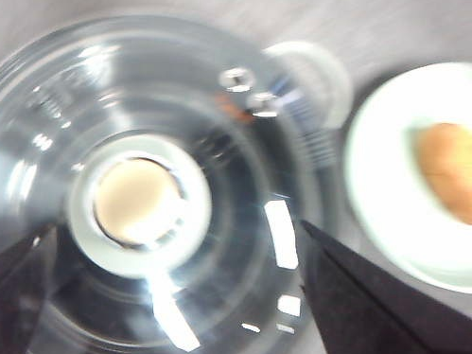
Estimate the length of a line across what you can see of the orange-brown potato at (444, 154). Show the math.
Physical size ≈ 7.1 cm
Endpoints: (444, 123), (444, 203)
Size in pixels = 203 - 123 = 80 px
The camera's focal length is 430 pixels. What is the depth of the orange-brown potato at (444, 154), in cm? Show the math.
Depth = focal length · physical size / size in pixels = 430 · 7.1 / 80 = 38.2 cm
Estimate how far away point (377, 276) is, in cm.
9.3
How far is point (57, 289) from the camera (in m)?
0.325
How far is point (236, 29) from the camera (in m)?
0.429
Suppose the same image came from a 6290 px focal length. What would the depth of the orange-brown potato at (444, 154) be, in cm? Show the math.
Depth = focal length · physical size / size in pixels = 6290 · 7.1 / 80 = 558.2 cm
